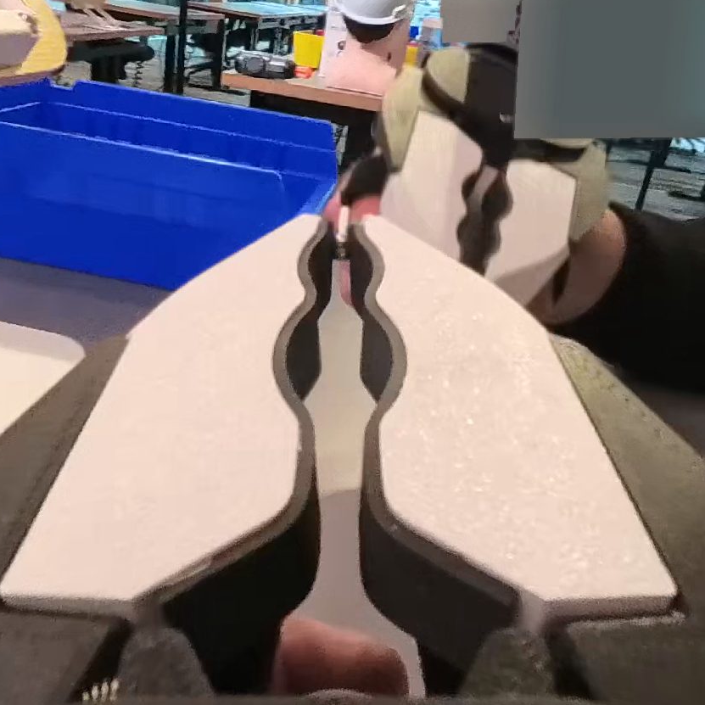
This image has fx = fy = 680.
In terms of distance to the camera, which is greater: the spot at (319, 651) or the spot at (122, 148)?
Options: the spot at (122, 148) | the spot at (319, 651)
the spot at (122, 148)
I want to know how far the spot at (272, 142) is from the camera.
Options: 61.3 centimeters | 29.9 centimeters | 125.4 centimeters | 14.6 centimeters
61.3 centimeters
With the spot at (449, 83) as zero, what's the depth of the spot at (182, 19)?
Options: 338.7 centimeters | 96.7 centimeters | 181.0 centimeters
338.7 centimeters
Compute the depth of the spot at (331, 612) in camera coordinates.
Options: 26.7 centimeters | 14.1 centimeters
26.7 centimeters
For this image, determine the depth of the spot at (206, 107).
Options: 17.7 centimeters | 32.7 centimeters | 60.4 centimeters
60.4 centimeters
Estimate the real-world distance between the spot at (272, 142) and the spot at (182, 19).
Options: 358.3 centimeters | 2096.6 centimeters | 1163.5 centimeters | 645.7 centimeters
358.3 centimeters
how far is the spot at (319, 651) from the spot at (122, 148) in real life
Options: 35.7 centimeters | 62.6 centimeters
35.7 centimeters
